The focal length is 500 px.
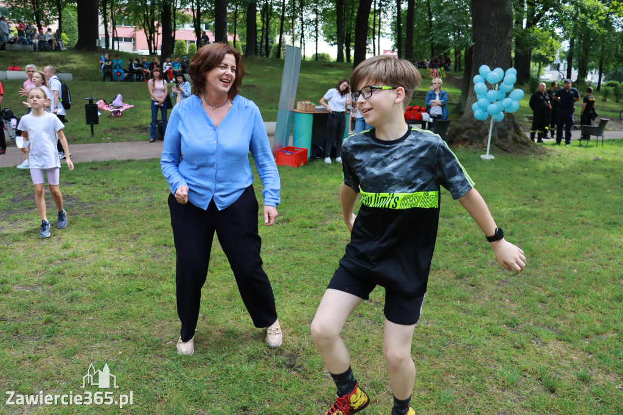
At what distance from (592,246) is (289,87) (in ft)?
22.9

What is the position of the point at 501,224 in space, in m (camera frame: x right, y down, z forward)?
(2.71, 0.25, 7.14)

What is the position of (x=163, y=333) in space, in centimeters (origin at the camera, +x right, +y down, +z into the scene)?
(-118, 101, 401)

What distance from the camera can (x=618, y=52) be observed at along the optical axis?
45.8 m

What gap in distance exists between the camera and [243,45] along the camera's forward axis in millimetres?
71125

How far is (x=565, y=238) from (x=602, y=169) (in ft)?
20.7

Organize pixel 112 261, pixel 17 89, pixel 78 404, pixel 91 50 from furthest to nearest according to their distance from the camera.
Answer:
pixel 91 50, pixel 17 89, pixel 112 261, pixel 78 404

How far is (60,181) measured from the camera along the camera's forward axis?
30.5 ft

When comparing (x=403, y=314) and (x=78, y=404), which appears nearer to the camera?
(x=403, y=314)

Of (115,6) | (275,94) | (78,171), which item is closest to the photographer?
(78,171)

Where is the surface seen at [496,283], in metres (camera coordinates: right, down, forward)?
(1.90, 0.78, 5.14)

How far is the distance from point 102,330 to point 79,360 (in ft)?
1.48

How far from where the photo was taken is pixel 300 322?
421 cm

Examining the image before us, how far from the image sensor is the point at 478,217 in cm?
256

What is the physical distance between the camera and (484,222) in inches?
100

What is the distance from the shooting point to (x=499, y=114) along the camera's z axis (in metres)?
13.0

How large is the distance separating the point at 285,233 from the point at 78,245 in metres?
2.52

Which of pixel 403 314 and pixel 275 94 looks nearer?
pixel 403 314

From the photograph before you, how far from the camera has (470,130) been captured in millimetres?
13992

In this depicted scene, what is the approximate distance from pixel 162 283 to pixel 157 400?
6.21 ft

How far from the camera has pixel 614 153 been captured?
14383mm

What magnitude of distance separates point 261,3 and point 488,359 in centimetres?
4474
